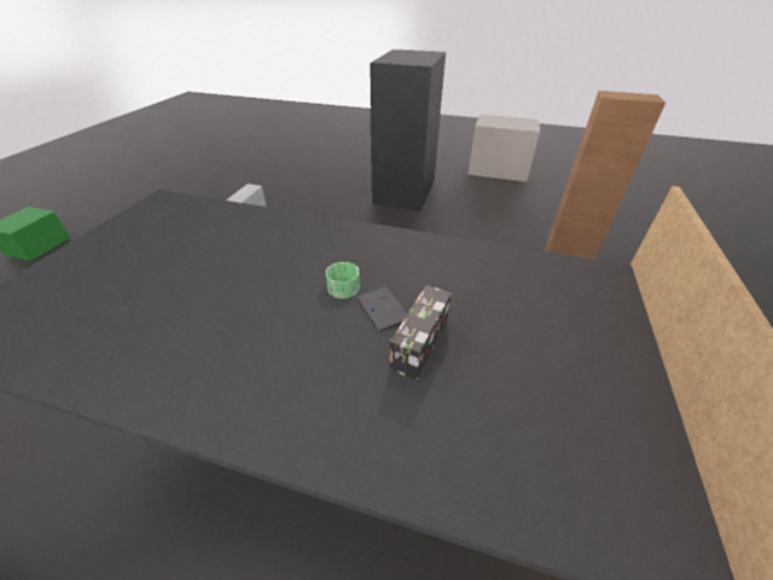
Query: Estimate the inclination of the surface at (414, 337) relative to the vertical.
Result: about 90 deg
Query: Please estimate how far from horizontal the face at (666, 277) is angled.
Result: about 90 deg
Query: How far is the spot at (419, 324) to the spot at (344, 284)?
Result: about 30 cm
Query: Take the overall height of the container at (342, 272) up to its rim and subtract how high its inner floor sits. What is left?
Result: about 6 cm
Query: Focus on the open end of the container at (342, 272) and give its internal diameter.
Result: about 10 cm
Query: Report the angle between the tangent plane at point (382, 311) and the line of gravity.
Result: about 90 deg
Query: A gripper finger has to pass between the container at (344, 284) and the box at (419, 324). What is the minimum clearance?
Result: about 22 cm
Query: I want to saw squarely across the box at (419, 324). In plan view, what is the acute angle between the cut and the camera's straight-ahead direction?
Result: about 64 deg
